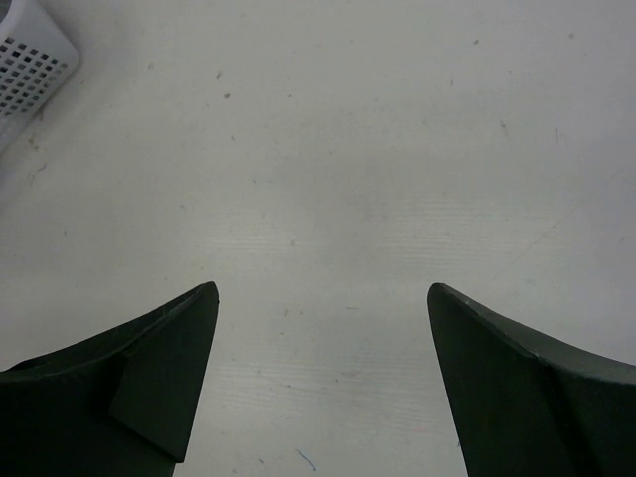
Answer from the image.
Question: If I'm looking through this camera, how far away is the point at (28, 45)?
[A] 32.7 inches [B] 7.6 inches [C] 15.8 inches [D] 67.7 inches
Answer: C

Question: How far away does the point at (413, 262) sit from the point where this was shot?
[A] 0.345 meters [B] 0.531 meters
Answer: A

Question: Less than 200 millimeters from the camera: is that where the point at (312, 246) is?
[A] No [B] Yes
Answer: A

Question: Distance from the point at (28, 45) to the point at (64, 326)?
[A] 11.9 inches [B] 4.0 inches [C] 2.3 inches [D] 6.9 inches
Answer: A

